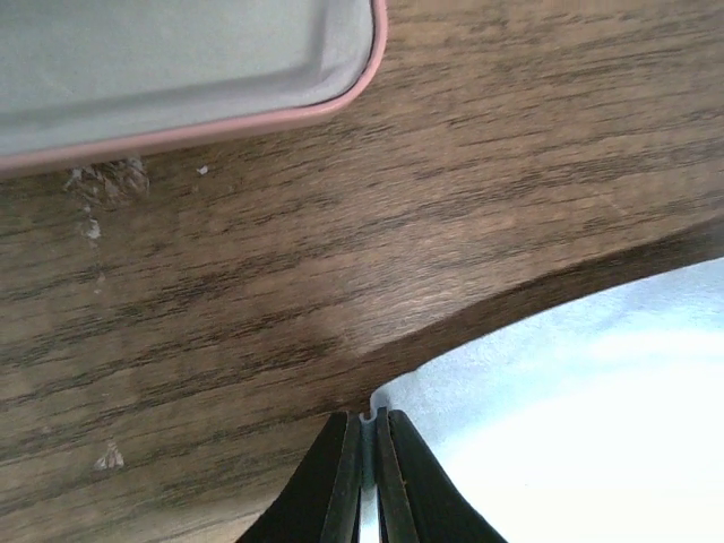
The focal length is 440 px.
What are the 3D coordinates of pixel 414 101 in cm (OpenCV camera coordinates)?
(1.0, -3.7, 9.3)

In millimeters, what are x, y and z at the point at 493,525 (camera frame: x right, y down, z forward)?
(32, 63, 111)

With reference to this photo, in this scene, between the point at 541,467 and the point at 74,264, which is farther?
the point at 541,467

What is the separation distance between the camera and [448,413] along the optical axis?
102 mm

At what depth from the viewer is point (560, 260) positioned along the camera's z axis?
0.107 metres

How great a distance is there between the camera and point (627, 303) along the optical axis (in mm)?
108

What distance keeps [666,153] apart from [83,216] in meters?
0.132

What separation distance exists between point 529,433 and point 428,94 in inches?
3.26

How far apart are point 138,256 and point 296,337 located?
3.6 centimetres

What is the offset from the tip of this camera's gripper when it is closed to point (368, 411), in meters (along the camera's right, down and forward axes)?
(0.000, -0.003, 0.008)

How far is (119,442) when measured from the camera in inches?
3.60

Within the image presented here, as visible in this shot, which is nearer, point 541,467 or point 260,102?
point 260,102

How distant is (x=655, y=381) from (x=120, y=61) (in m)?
0.141

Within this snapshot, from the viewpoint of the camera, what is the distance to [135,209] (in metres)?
0.085

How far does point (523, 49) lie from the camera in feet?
0.317

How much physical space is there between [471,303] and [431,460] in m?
0.044

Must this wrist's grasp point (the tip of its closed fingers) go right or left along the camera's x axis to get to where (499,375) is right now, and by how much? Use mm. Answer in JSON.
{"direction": "right", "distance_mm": 30}

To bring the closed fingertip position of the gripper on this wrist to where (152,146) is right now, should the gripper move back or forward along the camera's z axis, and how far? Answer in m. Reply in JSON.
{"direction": "back", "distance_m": 0.022}

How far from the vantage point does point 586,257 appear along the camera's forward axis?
109 millimetres

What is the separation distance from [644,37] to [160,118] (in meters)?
0.108

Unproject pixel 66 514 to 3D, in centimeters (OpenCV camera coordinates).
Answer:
(-6.3, 5.0, 9.1)

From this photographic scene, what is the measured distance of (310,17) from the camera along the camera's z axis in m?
0.086

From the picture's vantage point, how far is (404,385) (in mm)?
100

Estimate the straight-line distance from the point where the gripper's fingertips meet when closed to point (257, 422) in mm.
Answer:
25
